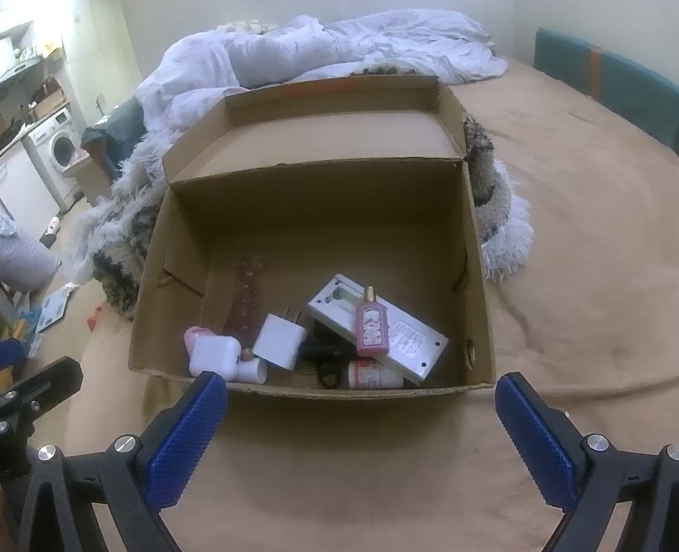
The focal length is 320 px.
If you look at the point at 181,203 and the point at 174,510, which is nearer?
the point at 174,510

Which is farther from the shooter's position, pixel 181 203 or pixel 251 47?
pixel 251 47

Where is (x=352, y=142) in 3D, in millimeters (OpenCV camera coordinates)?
(11, -124, 283)

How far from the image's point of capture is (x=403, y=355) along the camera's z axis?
0.247m

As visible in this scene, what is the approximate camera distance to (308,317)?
12.42 inches

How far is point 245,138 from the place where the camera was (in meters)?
0.344

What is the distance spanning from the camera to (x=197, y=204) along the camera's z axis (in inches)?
12.26

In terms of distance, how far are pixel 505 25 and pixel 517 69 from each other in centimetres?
50.2

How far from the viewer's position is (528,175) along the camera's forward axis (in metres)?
0.450

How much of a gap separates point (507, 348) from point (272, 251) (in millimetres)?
266

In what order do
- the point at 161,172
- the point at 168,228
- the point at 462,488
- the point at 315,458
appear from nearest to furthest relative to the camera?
the point at 462,488
the point at 315,458
the point at 168,228
the point at 161,172

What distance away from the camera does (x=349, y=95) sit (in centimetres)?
36.7

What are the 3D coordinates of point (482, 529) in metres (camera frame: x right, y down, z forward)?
(0.104, 0.193, 0.170)

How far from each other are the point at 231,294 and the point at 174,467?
284mm

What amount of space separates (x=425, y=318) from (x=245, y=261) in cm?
20.4

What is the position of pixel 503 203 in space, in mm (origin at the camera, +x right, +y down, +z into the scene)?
(193, -87, 340)

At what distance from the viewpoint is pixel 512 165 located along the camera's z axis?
0.478 meters

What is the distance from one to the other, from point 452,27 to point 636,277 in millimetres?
1418

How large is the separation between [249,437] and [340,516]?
0.107 meters

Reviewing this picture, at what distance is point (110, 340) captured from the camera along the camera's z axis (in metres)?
0.355

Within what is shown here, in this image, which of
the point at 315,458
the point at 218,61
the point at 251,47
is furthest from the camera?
the point at 251,47

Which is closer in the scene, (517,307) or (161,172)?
(517,307)

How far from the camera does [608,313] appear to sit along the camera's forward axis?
0.263m
